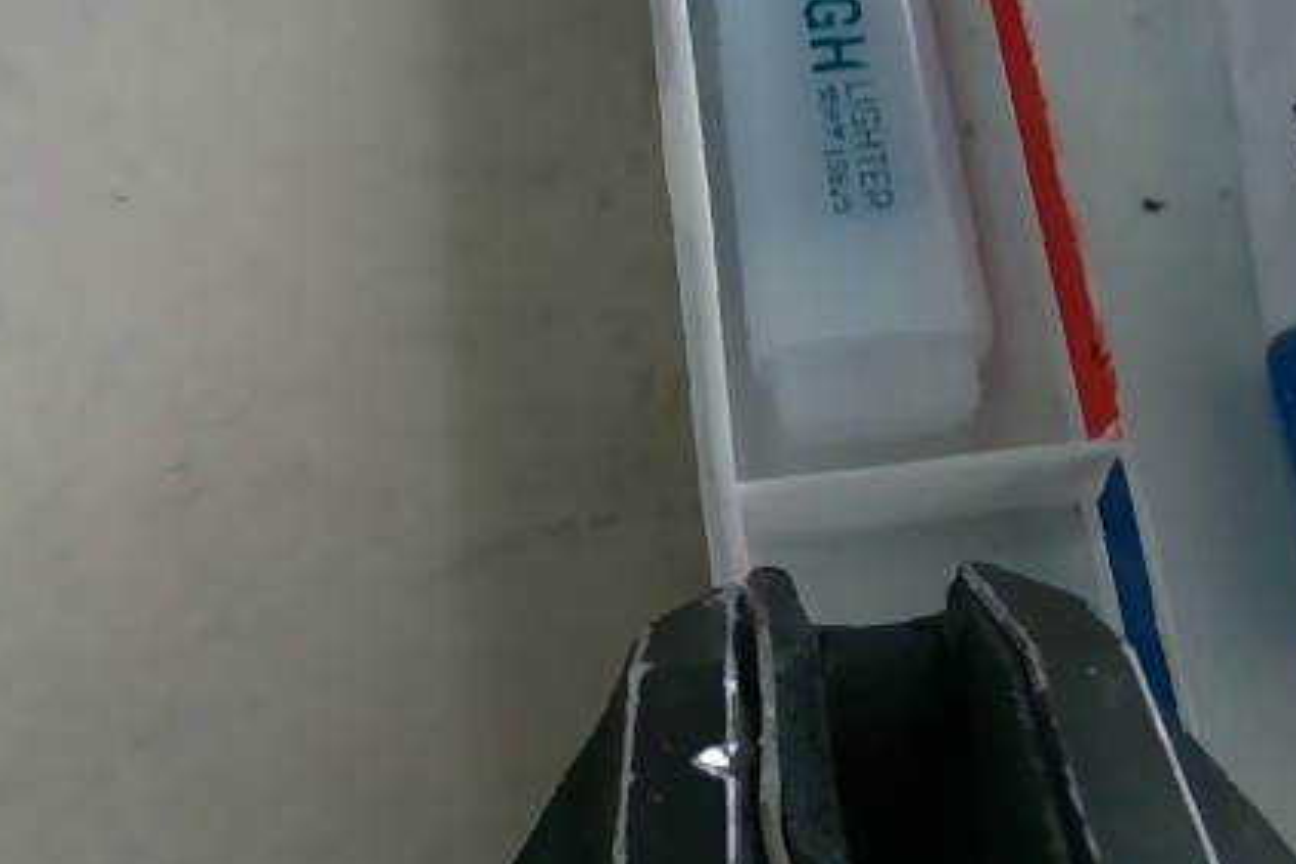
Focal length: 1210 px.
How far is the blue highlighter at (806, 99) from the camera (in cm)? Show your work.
Physical size ≈ 2.3 cm
Opposite edges: (725, 108), (945, 85)
Size in the image = √((945 − 725)² + (108 − 85)²) = 221 px
Depth = focal length × physical size / size in the image = 1210 × 2.3 / 221 = 12.6 cm
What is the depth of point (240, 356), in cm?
13.1
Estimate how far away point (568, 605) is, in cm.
12.1
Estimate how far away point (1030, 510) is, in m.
0.120
